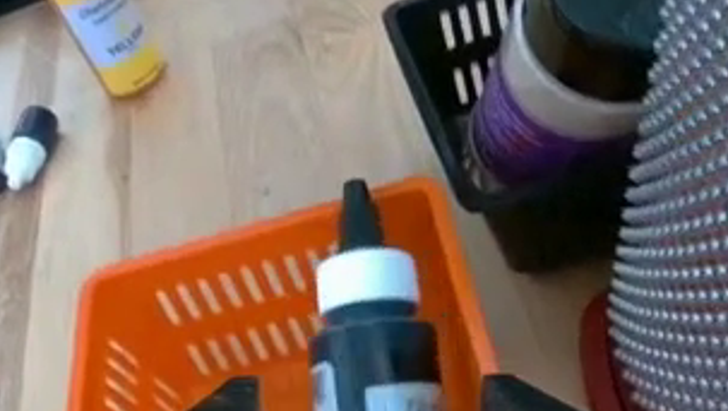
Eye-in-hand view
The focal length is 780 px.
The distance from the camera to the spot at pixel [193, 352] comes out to 25.1 cm.
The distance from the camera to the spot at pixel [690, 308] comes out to 16.1 cm.
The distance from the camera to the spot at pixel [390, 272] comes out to 19.6 cm.
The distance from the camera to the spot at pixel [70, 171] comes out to 37.1 cm.
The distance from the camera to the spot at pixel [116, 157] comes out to 36.9 cm.
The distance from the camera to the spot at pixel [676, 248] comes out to 16.0 cm.
